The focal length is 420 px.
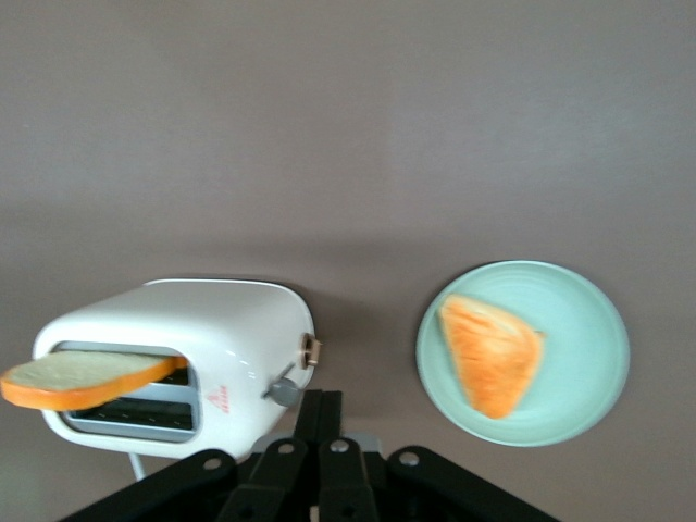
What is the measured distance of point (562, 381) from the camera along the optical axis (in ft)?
1.41

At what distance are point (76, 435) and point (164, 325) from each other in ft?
0.48

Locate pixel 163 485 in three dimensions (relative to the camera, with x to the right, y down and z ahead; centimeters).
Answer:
(-4.2, 5.0, 9.3)

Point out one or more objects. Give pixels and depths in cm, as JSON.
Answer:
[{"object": "button", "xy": [281, 390], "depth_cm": 34.7}]

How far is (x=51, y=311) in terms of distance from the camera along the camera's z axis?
560 millimetres

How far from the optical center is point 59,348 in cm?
37.1

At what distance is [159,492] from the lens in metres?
0.09

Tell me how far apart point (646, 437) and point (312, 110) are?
0.49 m

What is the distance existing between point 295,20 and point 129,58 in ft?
0.67

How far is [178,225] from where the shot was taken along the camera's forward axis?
0.50m

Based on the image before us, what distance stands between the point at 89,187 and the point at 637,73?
0.61m

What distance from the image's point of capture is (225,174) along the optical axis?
1.572 ft

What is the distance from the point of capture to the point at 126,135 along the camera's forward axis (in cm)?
49.8

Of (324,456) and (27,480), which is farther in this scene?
(27,480)

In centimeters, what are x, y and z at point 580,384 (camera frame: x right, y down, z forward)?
(23.2, 12.5, 42.4)

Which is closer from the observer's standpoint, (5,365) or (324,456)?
(324,456)

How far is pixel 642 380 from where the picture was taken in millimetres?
420
